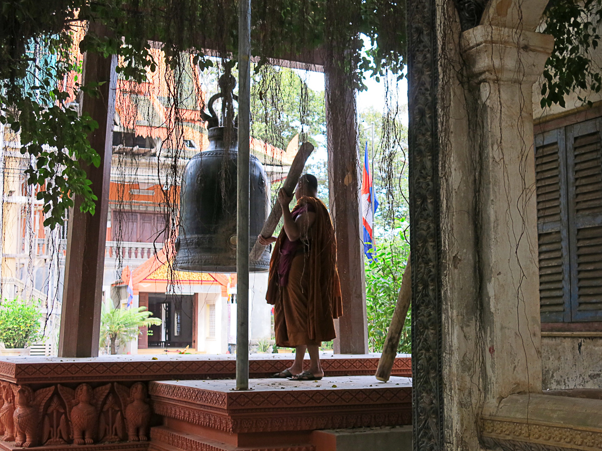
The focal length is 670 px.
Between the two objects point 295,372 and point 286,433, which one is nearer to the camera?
point 286,433

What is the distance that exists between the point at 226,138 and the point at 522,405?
2.48 metres

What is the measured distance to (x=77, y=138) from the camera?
5160mm

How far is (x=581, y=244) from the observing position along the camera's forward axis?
519cm

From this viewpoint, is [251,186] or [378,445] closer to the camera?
[378,445]

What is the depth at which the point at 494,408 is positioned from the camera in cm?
317

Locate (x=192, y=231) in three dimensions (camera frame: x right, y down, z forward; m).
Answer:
(-0.97, 0.05, 6.03)

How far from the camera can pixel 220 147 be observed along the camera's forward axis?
6.03m

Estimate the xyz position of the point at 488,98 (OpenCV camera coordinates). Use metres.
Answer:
(0.94, -0.64, 3.40)

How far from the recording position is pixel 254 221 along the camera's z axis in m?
6.25

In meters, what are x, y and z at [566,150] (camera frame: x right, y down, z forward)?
(2.12, -0.60, 5.38)

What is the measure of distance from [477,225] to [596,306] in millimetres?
2221

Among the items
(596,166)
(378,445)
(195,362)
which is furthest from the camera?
(195,362)

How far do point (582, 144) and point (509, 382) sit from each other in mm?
2753

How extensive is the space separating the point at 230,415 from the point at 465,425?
65.9 inches

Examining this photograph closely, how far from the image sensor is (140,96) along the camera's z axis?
22.4 feet

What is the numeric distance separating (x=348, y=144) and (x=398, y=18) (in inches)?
37.9

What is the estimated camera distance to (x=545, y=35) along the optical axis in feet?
11.4

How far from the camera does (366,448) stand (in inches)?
168

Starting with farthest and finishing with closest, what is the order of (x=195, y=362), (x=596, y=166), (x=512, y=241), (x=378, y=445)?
(x=195, y=362) > (x=596, y=166) > (x=378, y=445) > (x=512, y=241)

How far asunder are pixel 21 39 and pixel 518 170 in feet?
11.5

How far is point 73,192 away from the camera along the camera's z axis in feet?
18.2
